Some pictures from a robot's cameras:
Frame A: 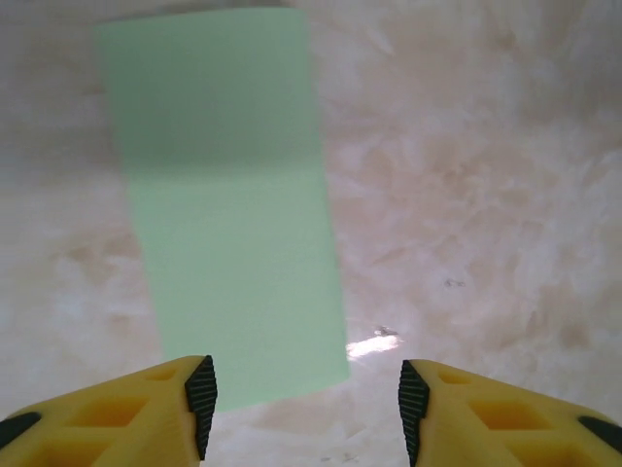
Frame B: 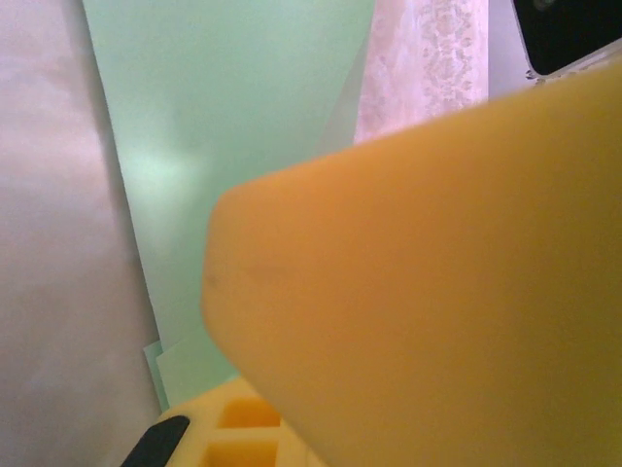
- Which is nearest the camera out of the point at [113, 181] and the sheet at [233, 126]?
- The point at [113, 181]
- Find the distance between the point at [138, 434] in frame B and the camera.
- 8.3 cm
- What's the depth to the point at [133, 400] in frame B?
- 8.2 cm
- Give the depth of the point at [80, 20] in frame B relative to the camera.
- 7.1 cm
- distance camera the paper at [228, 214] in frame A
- 19.6 cm
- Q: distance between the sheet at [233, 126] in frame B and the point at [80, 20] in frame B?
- 4.0 cm
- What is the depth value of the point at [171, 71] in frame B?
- 8.4 cm
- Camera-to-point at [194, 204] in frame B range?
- 9.2 cm
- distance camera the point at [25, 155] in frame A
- 16.8 cm
